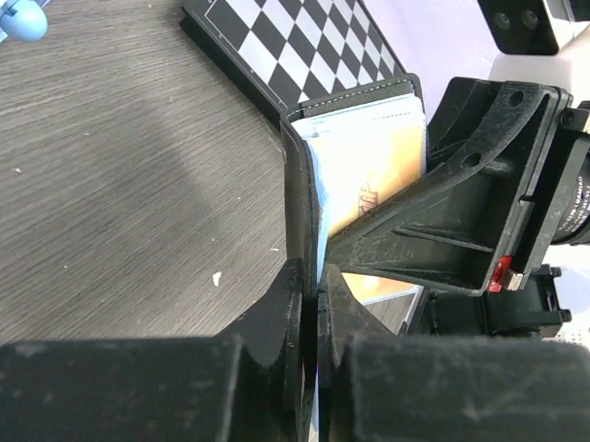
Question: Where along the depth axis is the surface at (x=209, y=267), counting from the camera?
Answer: The depth is 28.8 centimetres.

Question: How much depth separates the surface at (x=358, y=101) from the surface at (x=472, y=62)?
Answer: 44.8 centimetres behind.

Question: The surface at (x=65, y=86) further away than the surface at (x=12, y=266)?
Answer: Yes.

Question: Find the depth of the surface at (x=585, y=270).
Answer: I'd estimate 41.2 centimetres.

